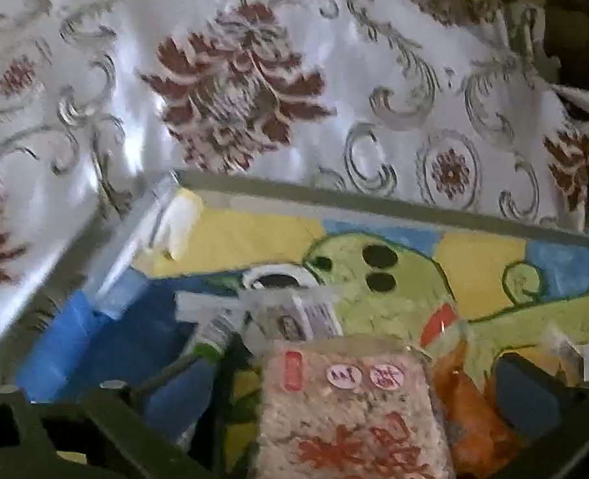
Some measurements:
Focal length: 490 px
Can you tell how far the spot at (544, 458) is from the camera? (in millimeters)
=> ~63 mm
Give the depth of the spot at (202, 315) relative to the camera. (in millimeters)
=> ~281 mm
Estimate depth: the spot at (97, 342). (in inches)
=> ~9.4 in
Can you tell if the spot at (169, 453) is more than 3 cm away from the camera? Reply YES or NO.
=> YES
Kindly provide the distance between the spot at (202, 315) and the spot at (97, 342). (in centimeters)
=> ~6.6 cm
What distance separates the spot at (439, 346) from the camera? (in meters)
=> ~0.234 m
